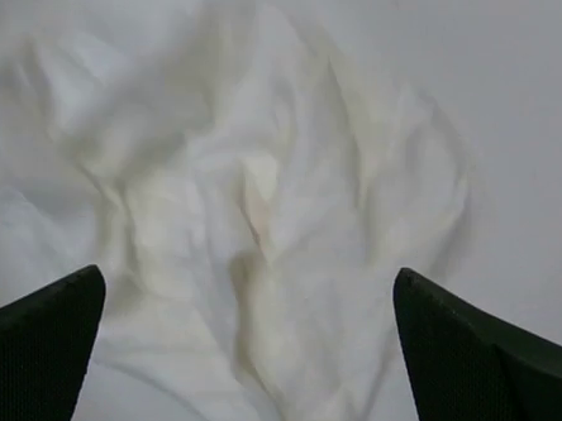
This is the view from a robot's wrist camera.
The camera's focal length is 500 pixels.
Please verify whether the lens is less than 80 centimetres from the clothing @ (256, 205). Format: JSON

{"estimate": true}

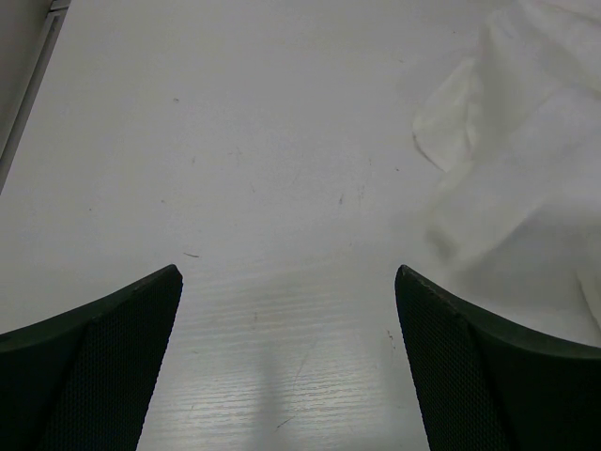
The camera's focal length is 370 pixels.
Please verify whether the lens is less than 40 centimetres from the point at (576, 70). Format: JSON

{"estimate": true}

